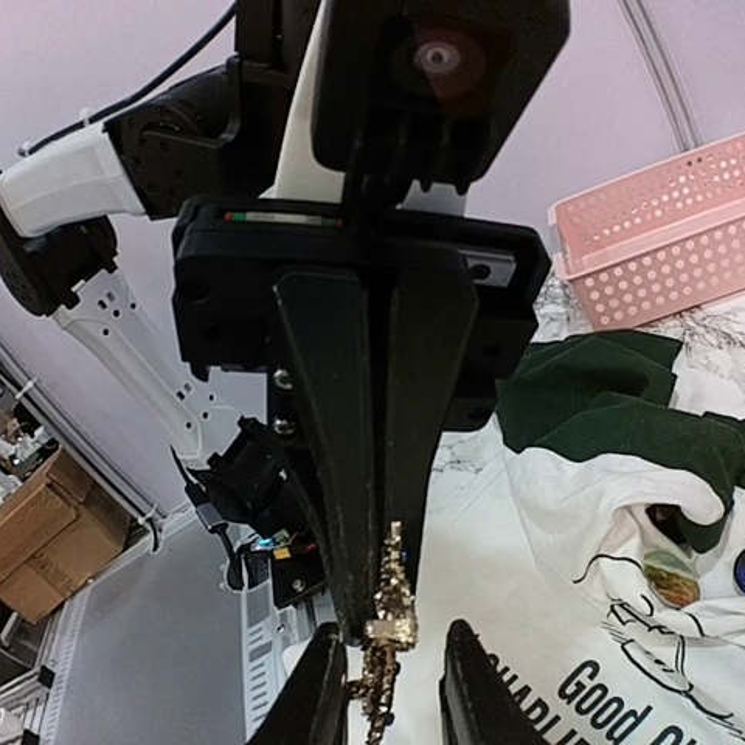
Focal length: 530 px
Q1. If we cropped this photo down to only its left half, would the smaller badge at (674, 581) still be in it?
A1. No.

Q2. Turning the camera which way, left or right, would succeed in moving the smaller badge at (674, 581) toward the centre of the frame?
A2. Right.

